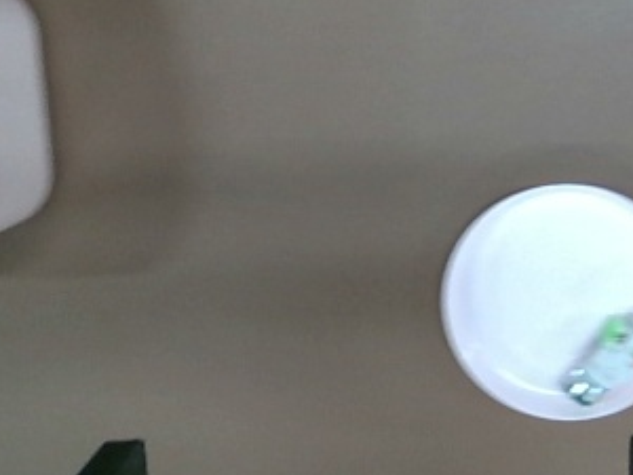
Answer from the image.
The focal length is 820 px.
**How much distance separates the camera from the spot at x=81, y=271? Use a full sentence.**
In camera coordinates, the spot at x=81, y=271 has a depth of 72.1cm.

**Estimate the real-world distance between the spot at x=254, y=366 and the spot at x=178, y=216. Use a full sentence.**
The actual distance between the spot at x=254, y=366 and the spot at x=178, y=216 is close to 13.7cm.

**Compute the depth of the spot at x=555, y=410 in camera coordinates. Use a full sentence.**
The spot at x=555, y=410 is at a depth of 62.6cm.

**Say the depth of the spot at x=551, y=269. Use a full sentence.**
In camera coordinates, the spot at x=551, y=269 has a depth of 60.7cm.

**Find the depth of the spot at x=220, y=161. Use a full sentence.**
The distance between the lens and the spot at x=220, y=161 is 66.6cm.

